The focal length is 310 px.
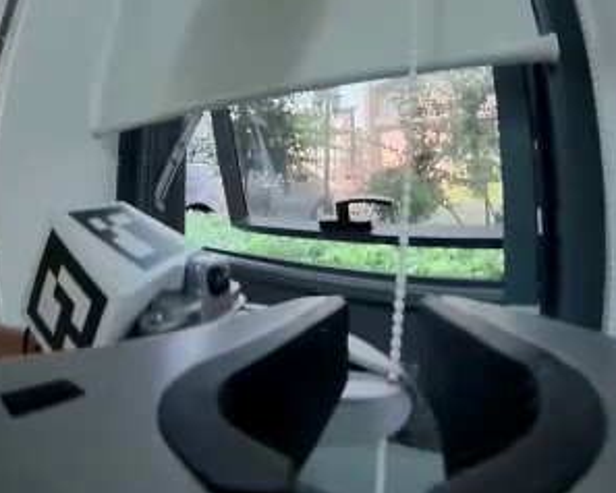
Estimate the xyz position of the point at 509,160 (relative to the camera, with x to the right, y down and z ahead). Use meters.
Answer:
(0.179, -0.069, 0.234)

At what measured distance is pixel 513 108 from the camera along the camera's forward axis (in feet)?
0.72

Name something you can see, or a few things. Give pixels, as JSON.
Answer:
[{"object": "window", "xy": [341, 185]}]

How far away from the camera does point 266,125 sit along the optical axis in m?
0.70

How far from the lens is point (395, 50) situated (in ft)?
0.71

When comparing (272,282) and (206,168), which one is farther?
(206,168)

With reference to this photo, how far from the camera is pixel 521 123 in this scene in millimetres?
219

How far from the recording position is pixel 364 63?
23.5 centimetres

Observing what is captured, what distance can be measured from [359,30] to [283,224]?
21.49 inches

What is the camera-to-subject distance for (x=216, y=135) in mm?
765

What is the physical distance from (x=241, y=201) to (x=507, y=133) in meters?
0.68

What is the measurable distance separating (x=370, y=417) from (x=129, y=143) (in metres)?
0.69

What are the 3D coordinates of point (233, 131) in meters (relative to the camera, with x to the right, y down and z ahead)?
(-0.197, -0.278, 0.760)

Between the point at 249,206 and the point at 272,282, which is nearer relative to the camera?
the point at 272,282

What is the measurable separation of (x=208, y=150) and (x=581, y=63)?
802mm

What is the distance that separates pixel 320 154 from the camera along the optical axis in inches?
24.94

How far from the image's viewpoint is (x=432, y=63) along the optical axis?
203 millimetres

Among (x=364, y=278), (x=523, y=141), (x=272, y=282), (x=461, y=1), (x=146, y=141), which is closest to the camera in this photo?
(x=461, y=1)
